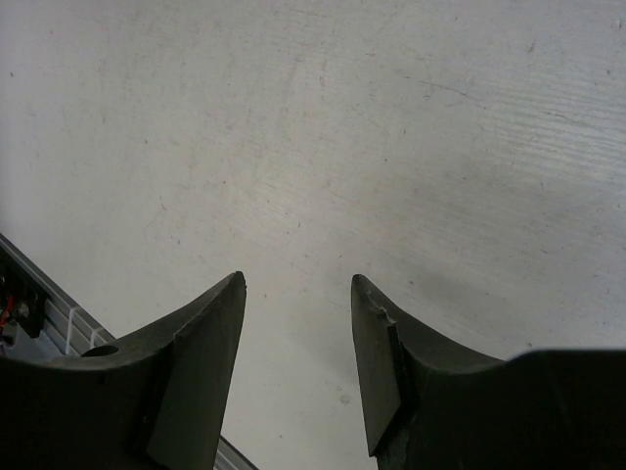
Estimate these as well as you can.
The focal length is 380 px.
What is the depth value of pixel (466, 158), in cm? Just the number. 18.7
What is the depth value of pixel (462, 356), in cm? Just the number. 7.2
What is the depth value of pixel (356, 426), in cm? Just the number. 24.0
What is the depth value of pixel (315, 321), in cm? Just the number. 24.8
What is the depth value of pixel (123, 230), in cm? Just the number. 35.5
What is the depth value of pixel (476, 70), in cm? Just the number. 18.0
